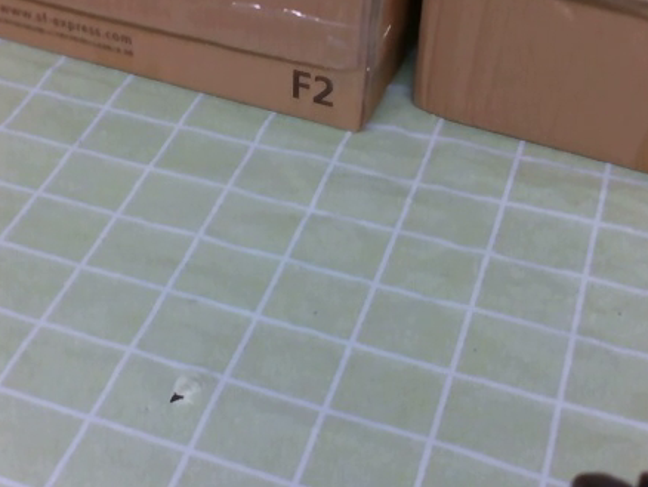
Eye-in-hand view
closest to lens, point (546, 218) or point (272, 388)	Point (272, 388).
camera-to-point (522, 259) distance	47.2 centimetres.
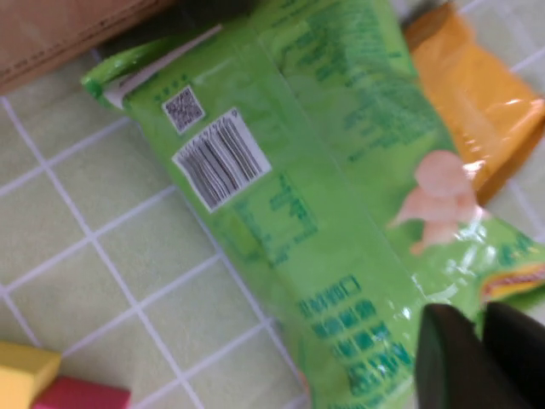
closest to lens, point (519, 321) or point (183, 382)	Point (519, 321).
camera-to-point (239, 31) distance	19.9 centimetres.
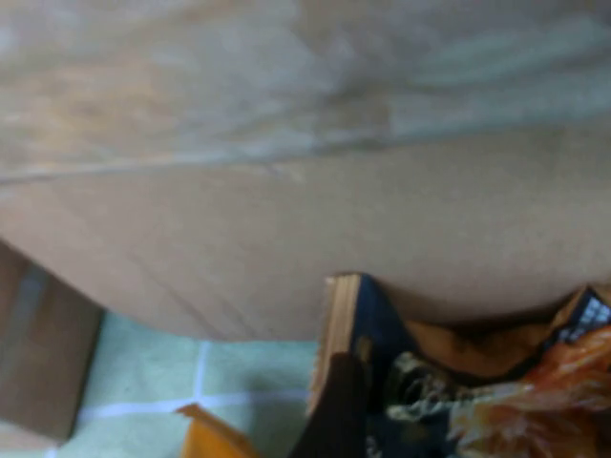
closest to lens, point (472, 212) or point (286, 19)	Point (286, 19).
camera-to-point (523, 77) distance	7.5 centimetres.
